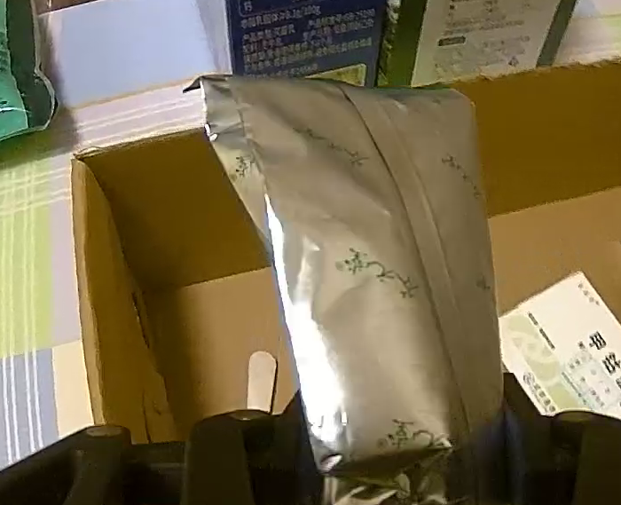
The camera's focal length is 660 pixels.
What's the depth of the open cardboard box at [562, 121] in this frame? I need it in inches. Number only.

12.3

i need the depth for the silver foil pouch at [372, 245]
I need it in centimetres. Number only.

11.3

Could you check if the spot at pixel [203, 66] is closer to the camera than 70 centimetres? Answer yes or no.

Yes.

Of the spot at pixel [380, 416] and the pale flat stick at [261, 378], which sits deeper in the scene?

pale flat stick at [261, 378]

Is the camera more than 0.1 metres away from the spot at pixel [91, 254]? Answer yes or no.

Yes.

